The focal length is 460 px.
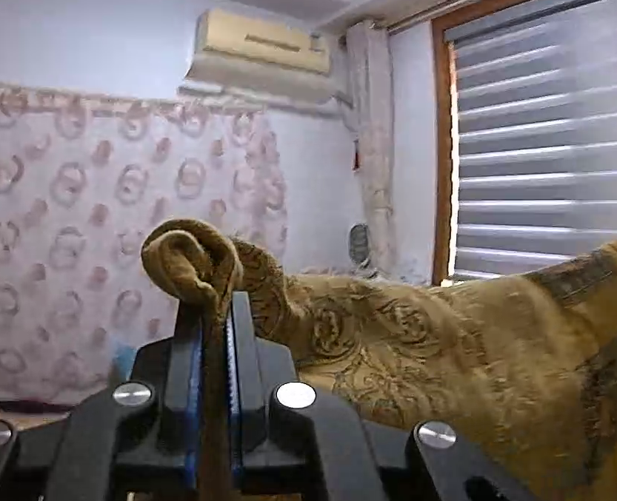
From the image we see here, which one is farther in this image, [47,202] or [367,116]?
[367,116]

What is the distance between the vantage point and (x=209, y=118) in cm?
235.9

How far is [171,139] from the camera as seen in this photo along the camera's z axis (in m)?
2.25

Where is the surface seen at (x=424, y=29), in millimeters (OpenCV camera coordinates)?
(730, -1242, 2382)

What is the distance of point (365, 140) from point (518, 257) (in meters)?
1.12

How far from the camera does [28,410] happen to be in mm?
1348

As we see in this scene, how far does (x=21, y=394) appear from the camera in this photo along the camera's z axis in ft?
6.20

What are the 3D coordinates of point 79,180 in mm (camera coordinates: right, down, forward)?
(-1107, -328, 1998)

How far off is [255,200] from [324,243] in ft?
1.86

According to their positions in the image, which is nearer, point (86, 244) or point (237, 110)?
point (86, 244)

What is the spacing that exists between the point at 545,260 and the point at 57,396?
2.46 meters

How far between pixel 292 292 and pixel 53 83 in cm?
227.5

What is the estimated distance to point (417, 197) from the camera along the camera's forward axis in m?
2.50

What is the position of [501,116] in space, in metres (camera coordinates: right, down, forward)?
(1.013, -0.635, 2.111)

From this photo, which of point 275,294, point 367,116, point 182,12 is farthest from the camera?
point 367,116

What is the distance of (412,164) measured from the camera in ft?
8.27

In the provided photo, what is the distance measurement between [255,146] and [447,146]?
3.536 feet

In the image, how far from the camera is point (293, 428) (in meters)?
0.08

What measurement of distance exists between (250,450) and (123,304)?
7.619 ft

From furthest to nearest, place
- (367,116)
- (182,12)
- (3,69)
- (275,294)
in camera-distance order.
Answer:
(367,116), (182,12), (3,69), (275,294)

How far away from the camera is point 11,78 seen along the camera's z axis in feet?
5.71

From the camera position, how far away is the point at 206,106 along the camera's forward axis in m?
2.34

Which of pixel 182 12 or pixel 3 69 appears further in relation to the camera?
pixel 182 12
